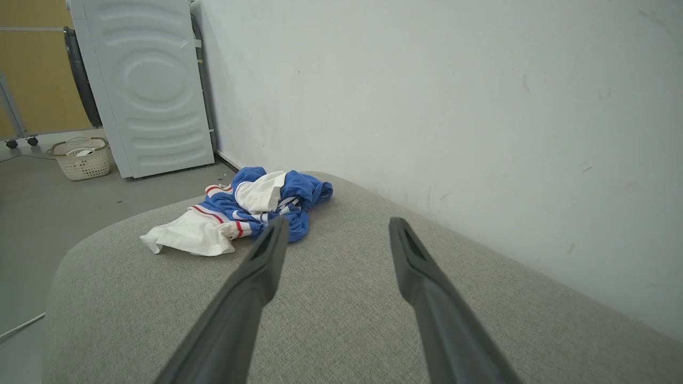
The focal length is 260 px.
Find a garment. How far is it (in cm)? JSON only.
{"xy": [262, 196], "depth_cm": 35.8}
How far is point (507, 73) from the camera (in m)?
0.404
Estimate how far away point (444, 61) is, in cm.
47.6
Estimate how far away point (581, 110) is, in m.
0.347
